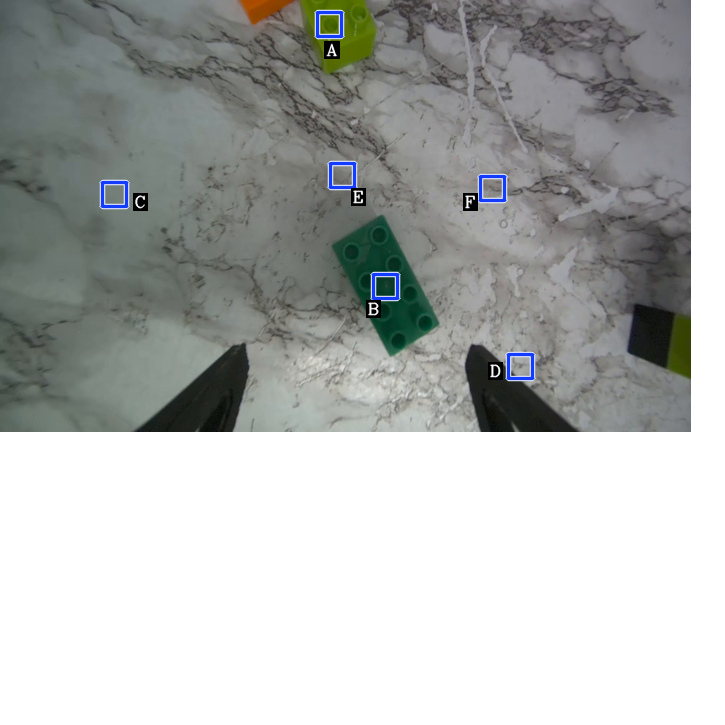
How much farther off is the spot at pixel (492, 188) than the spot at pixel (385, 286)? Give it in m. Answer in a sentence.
The spot at pixel (492, 188) is farther from the camera than the spot at pixel (385, 286) by 0.025 m.
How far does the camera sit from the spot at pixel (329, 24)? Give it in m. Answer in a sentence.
In camera coordinates, the spot at pixel (329, 24) has a depth of 0.123 m.
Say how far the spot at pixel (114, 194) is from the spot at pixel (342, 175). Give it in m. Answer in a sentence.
distance from the spot at pixel (114, 194) to the spot at pixel (342, 175) is roughly 0.124 m
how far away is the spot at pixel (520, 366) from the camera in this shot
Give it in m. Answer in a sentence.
The camera is separated from the spot at pixel (520, 366) by 0.151 m.
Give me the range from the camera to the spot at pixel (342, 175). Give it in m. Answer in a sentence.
From where the picture was taken, the spot at pixel (342, 175) is about 0.142 m away.
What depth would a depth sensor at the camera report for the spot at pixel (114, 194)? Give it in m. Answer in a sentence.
The camera depth at the spot at pixel (114, 194) is 0.130 m.
